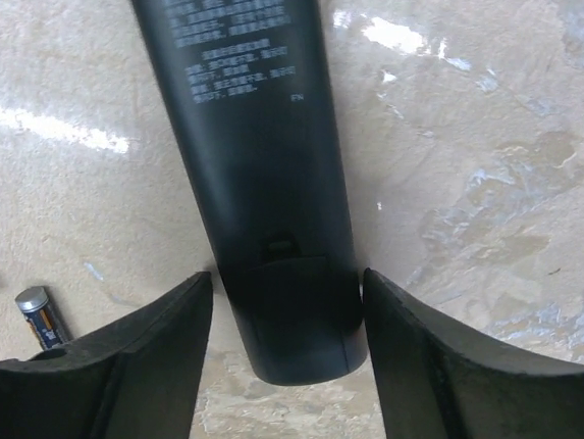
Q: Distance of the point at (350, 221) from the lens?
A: 13.0 cm
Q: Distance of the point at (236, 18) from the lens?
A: 9.6 cm
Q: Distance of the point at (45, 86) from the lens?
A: 11.8 cm
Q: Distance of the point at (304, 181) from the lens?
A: 11.4 cm
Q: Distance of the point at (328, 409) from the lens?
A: 18.8 cm
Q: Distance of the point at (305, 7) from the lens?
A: 9.7 cm
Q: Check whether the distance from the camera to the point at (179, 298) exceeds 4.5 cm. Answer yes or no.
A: Yes
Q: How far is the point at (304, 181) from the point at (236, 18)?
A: 4.4 cm
